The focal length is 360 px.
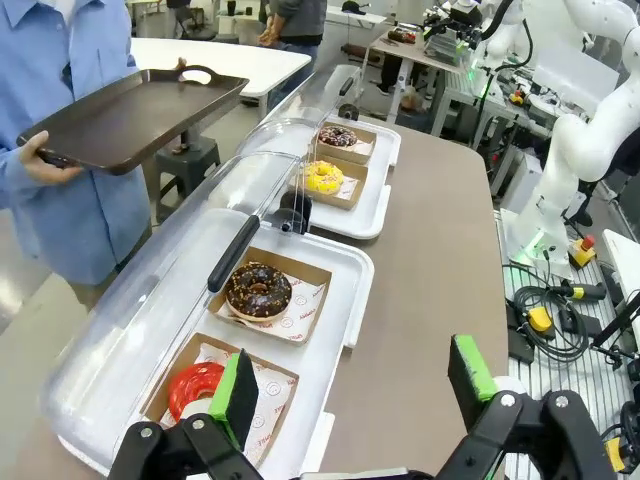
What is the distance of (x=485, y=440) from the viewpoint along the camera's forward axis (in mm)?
73

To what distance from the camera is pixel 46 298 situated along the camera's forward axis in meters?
1.364

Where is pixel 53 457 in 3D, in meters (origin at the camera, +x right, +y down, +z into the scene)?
(-0.321, 0.256, 0.296)

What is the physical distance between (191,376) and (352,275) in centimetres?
29.1

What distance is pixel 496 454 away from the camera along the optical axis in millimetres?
68

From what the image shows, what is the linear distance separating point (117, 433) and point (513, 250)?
98.4 centimetres

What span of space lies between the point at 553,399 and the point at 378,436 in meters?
0.375

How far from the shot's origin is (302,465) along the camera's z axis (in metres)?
0.346

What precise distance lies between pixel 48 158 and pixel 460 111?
2.935 metres

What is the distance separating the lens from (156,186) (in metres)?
1.769

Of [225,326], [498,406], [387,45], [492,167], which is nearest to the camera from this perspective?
[498,406]

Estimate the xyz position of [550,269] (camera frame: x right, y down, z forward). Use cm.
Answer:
(63.5, 6.7, 85.9)

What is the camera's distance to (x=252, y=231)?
336 millimetres

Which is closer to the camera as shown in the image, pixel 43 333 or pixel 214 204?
pixel 214 204

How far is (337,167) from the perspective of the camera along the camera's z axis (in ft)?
2.558

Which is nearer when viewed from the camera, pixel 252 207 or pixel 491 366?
pixel 252 207

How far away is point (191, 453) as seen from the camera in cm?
8.6
